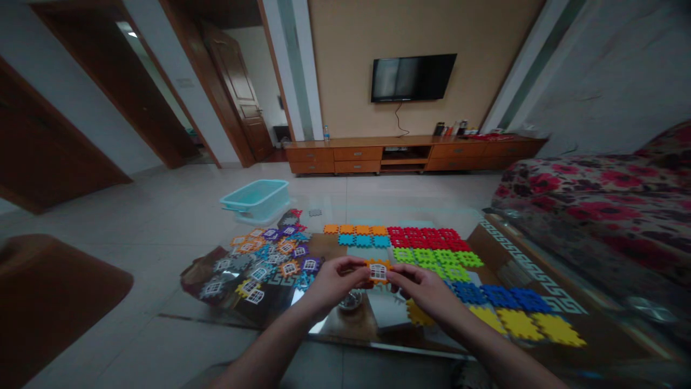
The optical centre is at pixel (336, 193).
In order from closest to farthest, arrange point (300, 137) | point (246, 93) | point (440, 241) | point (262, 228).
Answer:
1. point (440, 241)
2. point (262, 228)
3. point (300, 137)
4. point (246, 93)

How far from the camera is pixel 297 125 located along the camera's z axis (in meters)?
1.986

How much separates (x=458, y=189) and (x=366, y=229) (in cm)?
186.2

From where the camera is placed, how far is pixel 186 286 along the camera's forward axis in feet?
2.011

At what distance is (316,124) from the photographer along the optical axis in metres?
1.902

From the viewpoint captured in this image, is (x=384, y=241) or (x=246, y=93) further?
(x=246, y=93)

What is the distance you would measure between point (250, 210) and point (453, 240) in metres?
0.694

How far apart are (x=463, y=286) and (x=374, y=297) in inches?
10.95

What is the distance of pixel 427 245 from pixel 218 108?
8.643 feet

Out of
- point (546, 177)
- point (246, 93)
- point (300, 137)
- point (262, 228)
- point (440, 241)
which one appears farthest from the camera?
point (246, 93)

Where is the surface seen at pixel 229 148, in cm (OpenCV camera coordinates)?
(-151.9, -84.4, 236.7)

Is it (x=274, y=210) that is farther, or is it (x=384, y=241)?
(x=274, y=210)

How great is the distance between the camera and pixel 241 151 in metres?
2.424

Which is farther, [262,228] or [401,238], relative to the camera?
[262,228]

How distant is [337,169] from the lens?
6.397 ft

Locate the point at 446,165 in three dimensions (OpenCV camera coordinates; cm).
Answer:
(116.6, -38.8, 177.1)

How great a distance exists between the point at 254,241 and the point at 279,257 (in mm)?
129

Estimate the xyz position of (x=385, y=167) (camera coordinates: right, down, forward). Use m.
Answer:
(0.564, -0.407, 1.943)

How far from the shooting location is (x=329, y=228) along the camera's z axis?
1.997 ft

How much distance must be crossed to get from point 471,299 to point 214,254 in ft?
3.020

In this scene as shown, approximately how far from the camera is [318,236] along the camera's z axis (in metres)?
0.906

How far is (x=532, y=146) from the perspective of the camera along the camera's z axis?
1522 mm

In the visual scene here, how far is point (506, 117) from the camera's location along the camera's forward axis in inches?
67.54
